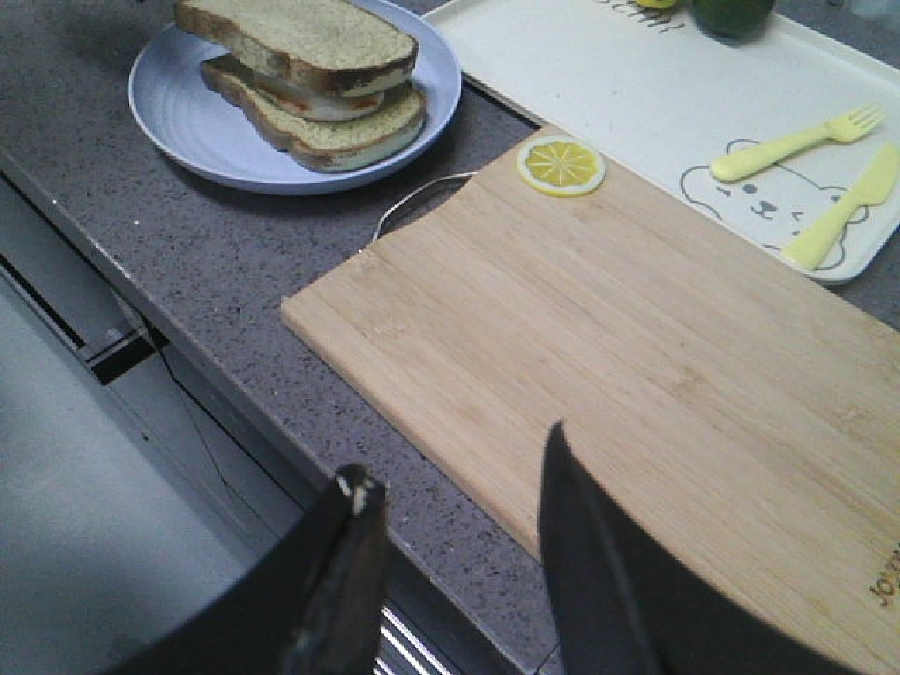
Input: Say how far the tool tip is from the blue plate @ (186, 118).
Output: 44.7 cm
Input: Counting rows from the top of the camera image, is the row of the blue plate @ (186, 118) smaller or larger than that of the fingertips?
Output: Smaller
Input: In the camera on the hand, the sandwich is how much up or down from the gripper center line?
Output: 6.5 cm up
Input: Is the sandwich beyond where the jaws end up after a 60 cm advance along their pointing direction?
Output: No
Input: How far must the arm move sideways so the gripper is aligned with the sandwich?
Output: 8.4 cm to the left
